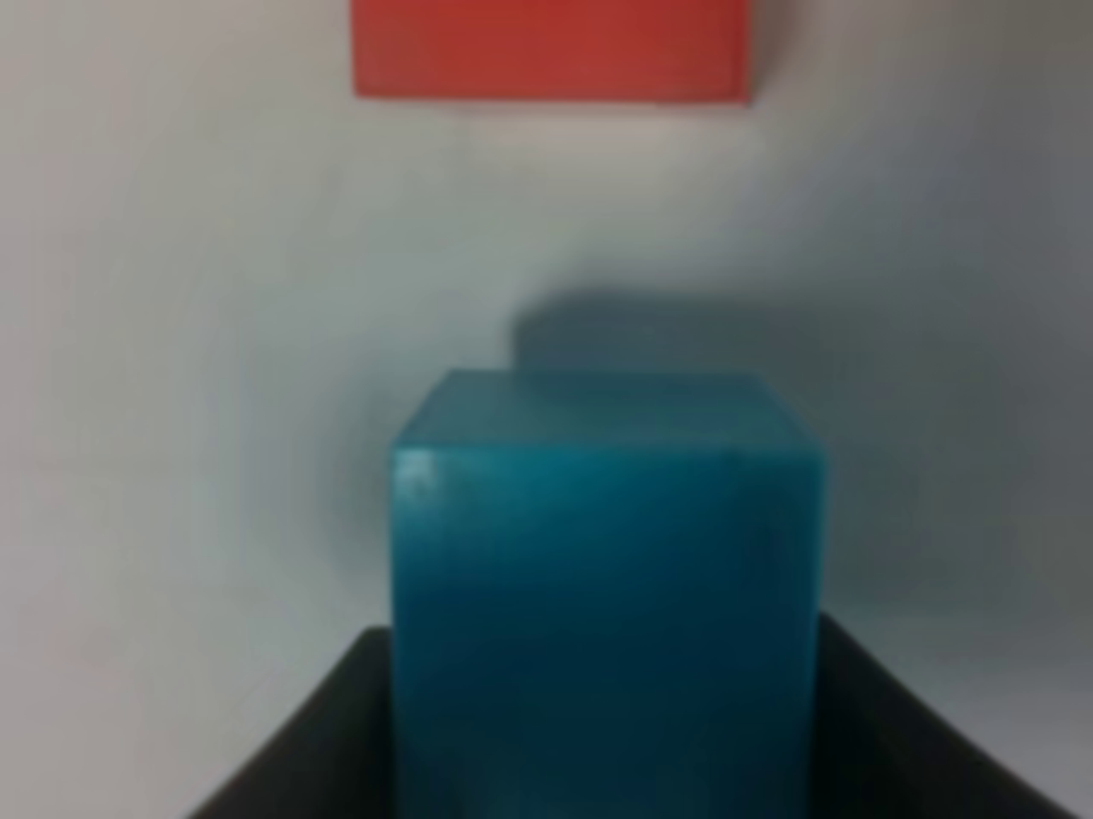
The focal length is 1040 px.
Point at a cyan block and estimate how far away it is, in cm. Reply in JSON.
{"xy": [605, 562], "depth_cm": 10.3}
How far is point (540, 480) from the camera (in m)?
0.102
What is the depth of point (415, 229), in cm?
14.2
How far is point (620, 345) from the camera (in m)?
0.143
